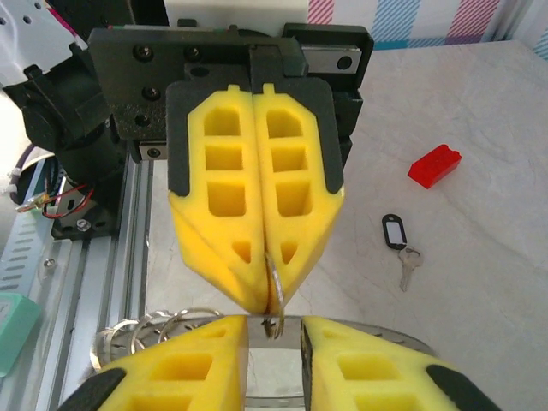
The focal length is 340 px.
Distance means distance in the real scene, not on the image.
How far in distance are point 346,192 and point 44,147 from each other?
0.330 m

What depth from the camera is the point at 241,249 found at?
91 millimetres

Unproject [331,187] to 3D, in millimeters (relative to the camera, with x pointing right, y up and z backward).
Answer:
(18, 5, -97)

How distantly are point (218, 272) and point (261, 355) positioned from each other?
0.227 metres

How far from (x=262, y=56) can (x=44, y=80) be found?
27.1 centimetres

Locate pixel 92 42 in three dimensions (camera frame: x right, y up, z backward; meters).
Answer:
(-0.056, 0.052, -0.105)

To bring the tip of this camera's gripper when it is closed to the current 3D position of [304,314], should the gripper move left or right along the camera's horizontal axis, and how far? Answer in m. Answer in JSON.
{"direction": "right", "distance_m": 0.031}

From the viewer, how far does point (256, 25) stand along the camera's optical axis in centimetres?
13.0

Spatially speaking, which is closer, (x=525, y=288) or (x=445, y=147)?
(x=525, y=288)

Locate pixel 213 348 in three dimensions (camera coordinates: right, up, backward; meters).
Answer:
(-0.012, -0.030, -0.072)

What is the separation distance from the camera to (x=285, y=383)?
0.276 metres

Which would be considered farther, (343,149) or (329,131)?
(343,149)

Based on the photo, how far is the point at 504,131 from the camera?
486mm

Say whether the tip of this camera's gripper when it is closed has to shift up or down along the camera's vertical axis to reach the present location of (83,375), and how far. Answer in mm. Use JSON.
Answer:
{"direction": "down", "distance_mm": 106}

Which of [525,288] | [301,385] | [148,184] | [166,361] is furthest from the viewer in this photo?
[148,184]

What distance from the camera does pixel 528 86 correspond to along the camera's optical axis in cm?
56.4

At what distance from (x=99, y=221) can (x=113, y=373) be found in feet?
1.134

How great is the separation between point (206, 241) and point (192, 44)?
67mm

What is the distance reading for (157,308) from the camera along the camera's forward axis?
0.316m

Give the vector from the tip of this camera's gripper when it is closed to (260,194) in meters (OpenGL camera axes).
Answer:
(-0.004, 0.038, -0.002)

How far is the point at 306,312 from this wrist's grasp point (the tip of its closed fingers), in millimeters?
232

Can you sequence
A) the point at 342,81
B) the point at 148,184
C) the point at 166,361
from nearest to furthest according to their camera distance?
1. the point at 166,361
2. the point at 342,81
3. the point at 148,184

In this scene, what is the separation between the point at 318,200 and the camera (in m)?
0.095

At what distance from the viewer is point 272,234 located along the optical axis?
0.091 meters

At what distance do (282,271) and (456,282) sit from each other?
0.312m

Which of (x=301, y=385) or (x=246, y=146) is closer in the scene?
(x=246, y=146)

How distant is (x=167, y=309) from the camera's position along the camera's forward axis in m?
0.314
